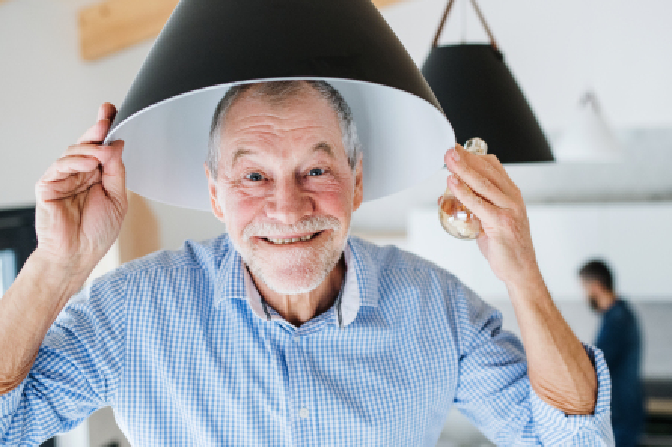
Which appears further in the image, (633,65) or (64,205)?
(633,65)

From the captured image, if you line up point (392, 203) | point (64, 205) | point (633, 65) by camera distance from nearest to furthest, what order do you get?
point (64, 205) < point (633, 65) < point (392, 203)

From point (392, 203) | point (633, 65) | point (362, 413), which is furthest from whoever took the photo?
point (392, 203)

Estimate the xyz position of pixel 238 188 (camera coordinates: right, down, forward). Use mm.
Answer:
(-156, -56, 1025)

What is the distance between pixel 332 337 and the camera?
1161 mm

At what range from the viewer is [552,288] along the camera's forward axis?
4464 millimetres

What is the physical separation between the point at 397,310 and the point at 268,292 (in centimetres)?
25

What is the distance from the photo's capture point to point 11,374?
2.93 feet

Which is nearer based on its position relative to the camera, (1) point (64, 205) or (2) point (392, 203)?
(1) point (64, 205)

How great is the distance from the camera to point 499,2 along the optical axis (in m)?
4.29

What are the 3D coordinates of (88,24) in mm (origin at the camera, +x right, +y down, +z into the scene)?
(-1115, -897, 2905)

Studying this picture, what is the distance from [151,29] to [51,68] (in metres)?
0.44

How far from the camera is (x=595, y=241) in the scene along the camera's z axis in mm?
4253

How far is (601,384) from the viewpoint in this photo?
1041 mm

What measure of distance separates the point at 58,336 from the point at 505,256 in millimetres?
713

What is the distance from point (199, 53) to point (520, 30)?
4135 mm

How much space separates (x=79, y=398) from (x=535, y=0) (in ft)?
13.5

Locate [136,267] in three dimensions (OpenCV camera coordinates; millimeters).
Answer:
(-364, 80, 1168)

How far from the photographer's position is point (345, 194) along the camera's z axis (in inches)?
42.3

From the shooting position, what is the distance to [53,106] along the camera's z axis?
2.71m

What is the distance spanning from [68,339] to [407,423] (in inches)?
23.5

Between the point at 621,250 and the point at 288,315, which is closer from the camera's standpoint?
the point at 288,315

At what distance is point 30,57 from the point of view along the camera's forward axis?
257cm
